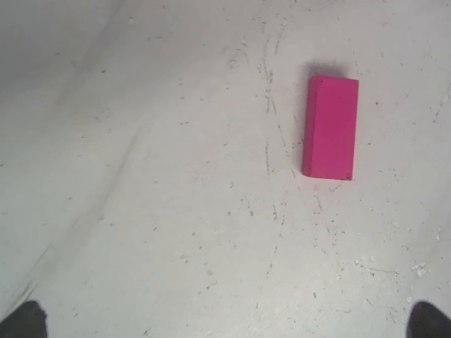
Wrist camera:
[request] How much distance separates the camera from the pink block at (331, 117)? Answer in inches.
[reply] around 9.0 in
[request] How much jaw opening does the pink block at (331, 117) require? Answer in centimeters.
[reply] around 3.2 cm
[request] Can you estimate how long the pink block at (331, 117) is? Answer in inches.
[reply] around 2.3 in
